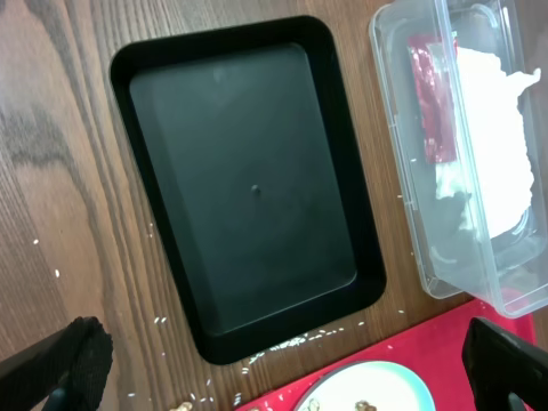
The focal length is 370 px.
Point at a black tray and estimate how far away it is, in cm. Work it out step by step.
Location: (232, 98)
Edge pixels: (212, 31), (304, 330)
Size in the image = sqrt((304 - 212)**2 + (330 - 31)**2) = 313 px
Real size ~ 28.3 cm
Distance from the camera = focal length * real size / size in the image = 370 * 28.3 / 313 = 33.5 cm
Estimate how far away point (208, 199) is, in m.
0.34
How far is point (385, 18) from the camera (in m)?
0.38
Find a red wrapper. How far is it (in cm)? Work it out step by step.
Location: (425, 45)
Edge pixels: (424, 35), (444, 161)
Size in the image = sqrt((444 - 424)**2 + (161 - 35)**2) = 128 px
Real size ~ 13.2 cm
Distance from the camera = focal length * real size / size in the image = 370 * 13.2 / 128 = 38.2 cm
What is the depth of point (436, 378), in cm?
43.4
